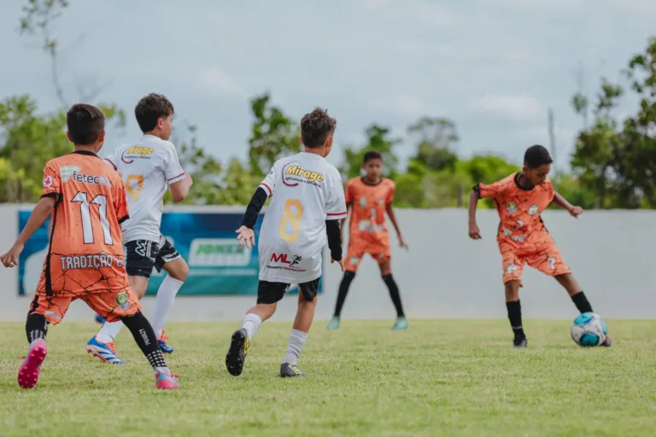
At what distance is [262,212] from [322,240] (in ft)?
56.3

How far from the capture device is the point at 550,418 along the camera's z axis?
8000 mm

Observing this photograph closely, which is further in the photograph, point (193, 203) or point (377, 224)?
point (193, 203)

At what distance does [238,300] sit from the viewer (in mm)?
28297

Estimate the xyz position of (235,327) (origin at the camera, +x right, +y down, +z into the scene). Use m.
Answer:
(-1.22, 1.44, 23.02)

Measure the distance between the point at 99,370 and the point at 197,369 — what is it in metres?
0.68

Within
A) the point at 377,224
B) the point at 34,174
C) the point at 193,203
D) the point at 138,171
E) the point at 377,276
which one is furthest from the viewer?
the point at 34,174

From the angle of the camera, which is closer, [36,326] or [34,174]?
[36,326]

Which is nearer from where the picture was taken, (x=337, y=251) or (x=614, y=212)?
(x=337, y=251)

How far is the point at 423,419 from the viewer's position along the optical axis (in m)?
7.87

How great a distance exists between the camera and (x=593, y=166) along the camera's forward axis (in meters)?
43.8

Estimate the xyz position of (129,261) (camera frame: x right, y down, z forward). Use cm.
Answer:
(-152, 33, 1338)

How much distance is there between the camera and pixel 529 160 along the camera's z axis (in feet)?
52.3

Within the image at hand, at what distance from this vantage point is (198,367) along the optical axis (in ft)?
40.0

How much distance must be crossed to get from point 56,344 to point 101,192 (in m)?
6.72

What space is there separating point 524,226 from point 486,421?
8.64 m

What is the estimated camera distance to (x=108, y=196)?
10.00 meters

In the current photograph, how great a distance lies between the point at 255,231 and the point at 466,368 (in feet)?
52.7

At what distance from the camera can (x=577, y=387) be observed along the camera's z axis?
9992 millimetres

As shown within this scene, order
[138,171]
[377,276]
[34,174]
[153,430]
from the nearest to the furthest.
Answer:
[153,430] → [138,171] → [377,276] → [34,174]

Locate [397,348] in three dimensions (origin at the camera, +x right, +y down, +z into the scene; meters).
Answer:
(0.61, 1.14, 15.21)

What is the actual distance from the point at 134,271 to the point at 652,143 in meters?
28.8

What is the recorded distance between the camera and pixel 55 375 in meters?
11.2
